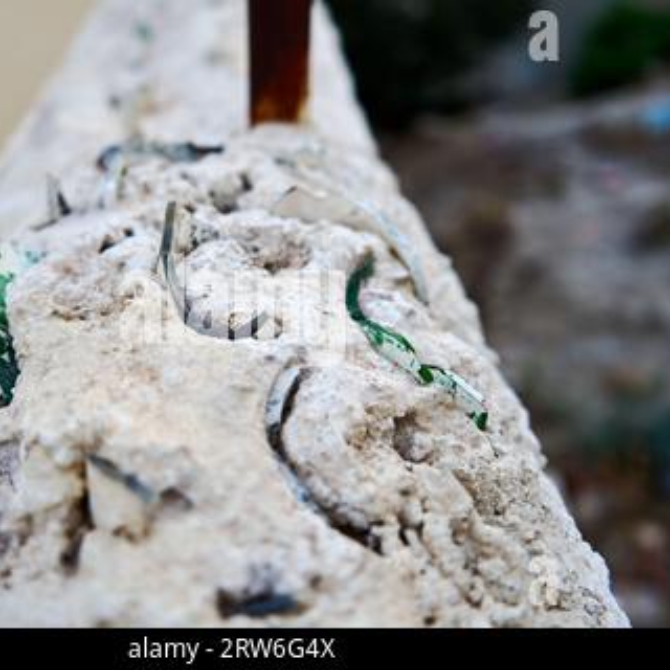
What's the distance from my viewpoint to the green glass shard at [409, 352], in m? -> 0.513
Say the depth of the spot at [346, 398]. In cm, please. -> 47.5
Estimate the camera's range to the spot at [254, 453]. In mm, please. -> 450
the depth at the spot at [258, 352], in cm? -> 48.1
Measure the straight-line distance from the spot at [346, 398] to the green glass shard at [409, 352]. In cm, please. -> 4.4
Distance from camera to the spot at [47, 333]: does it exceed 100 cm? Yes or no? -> no
